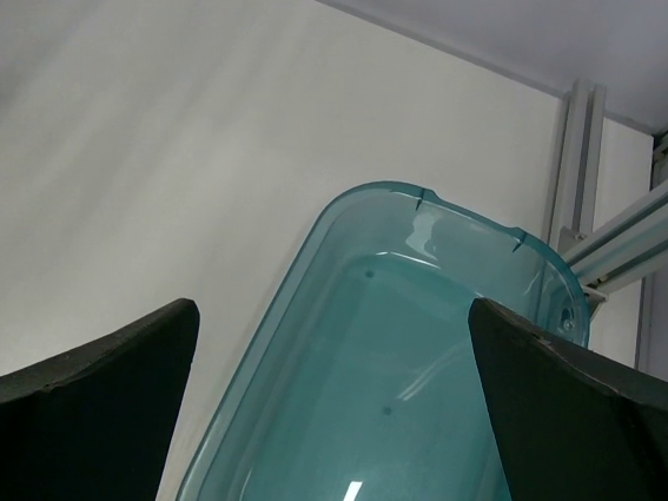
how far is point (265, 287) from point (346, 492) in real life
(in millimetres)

197

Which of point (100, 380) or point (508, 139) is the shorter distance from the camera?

point (100, 380)

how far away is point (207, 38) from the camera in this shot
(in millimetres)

576

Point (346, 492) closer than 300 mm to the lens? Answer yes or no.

no

